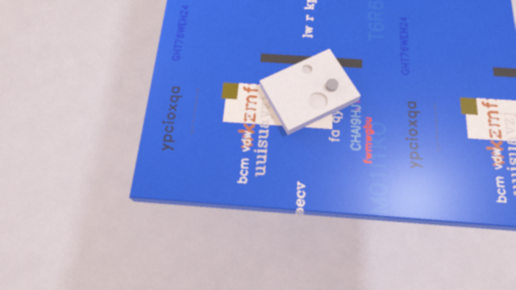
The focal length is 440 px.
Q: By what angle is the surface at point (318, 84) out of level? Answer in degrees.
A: 0 deg
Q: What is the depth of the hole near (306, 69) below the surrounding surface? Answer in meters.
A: 0.006 metres
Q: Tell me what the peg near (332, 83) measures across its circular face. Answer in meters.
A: 0.020 metres
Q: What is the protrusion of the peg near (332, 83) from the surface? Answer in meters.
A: 0.008 metres
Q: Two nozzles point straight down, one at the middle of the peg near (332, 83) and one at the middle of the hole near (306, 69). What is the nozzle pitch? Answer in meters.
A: 0.050 metres
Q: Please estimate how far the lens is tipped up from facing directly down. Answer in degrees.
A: 21 deg
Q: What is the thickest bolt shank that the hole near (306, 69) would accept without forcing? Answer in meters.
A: 0.018 metres
